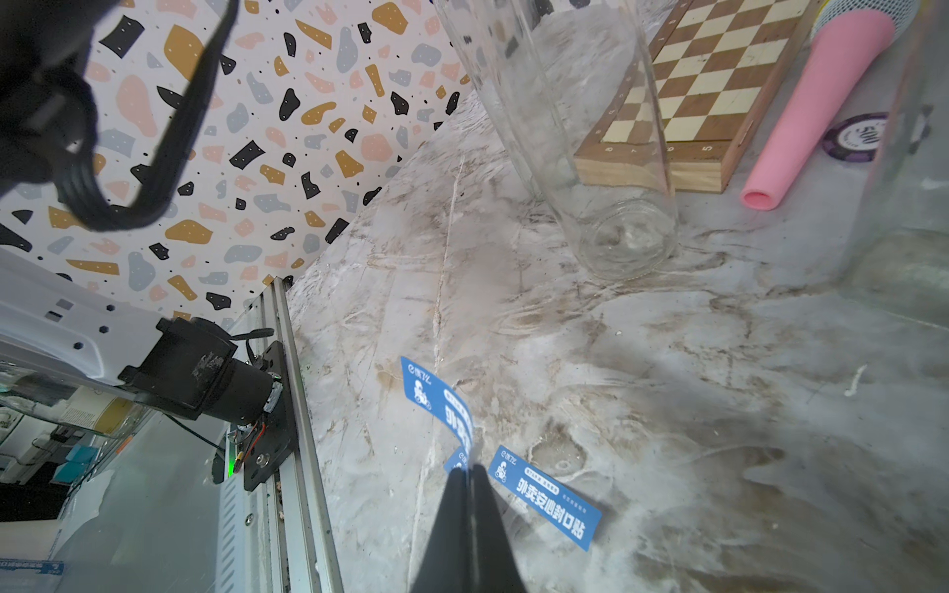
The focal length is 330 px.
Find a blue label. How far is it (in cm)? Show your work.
Location: (546, 506)
Edge pixels: (494, 457), (595, 532)
Size in the image = sqrt((595 - 494)^2 + (532 - 457)^2) = 126 px
Actual size ≈ 7.5 cm
Distance from the camera = focal length * actual size / size in the image = 330 * 7.5 / 126 = 19.6 cm
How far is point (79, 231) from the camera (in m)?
0.51
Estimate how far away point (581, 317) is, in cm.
25.6
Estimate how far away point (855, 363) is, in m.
0.16
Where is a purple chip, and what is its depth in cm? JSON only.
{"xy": [855, 136], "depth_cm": 21.5}
